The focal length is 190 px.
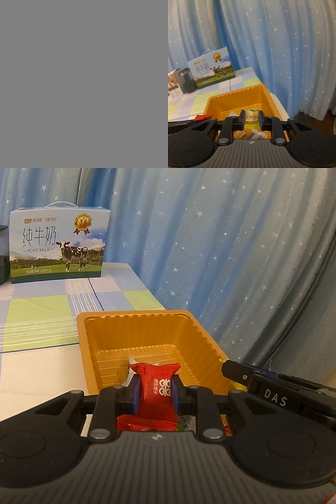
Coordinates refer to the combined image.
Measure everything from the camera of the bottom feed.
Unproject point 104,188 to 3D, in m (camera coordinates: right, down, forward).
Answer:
(-0.228, -0.544, 0.532)

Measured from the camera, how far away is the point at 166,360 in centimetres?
35.3

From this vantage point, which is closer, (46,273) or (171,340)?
(171,340)

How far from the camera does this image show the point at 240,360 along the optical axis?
114.3cm

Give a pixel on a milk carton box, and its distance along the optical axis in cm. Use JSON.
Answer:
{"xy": [59, 245], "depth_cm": 40.6}

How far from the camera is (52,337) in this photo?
30.8cm

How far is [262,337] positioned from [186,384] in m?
1.06

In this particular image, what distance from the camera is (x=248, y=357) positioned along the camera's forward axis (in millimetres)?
1314

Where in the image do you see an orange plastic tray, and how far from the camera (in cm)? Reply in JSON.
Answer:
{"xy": [146, 333], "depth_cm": 35.2}

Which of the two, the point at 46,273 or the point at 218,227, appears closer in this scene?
the point at 46,273

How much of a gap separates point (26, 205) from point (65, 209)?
369 mm

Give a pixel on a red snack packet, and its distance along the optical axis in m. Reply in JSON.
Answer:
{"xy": [159, 387], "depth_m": 0.136}

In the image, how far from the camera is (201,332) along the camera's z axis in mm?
341

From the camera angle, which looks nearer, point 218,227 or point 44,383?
point 44,383

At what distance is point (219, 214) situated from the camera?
2.130 feet

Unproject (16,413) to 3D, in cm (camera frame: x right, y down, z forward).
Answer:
(-20.1, 10.6, 18.4)

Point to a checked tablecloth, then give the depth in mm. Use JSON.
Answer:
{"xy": [33, 328], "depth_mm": 304}

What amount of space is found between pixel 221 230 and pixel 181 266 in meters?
0.25

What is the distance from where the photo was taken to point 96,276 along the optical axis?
0.52 metres

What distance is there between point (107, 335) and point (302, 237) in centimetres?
97.1

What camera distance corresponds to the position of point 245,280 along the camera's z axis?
0.92 meters
